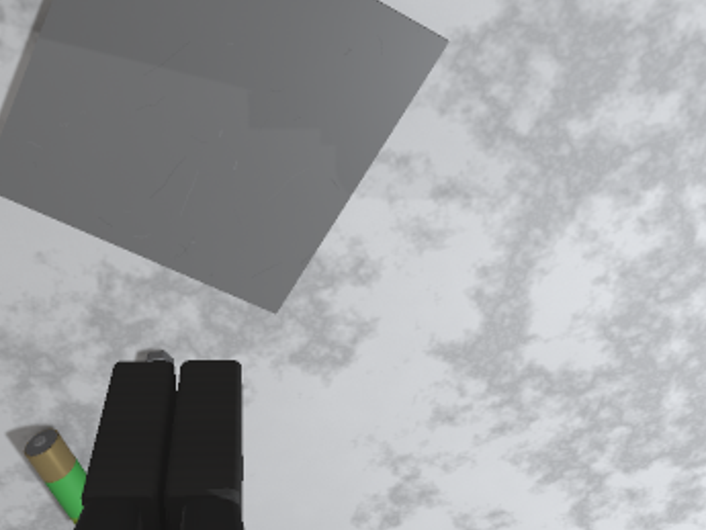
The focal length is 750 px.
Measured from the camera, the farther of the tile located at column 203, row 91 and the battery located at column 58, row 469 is the battery.
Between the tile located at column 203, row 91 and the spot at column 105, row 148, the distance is 3.5 cm.
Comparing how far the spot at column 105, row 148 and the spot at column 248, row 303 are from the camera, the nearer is the spot at column 105, row 148.
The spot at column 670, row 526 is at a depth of 34.5 cm.
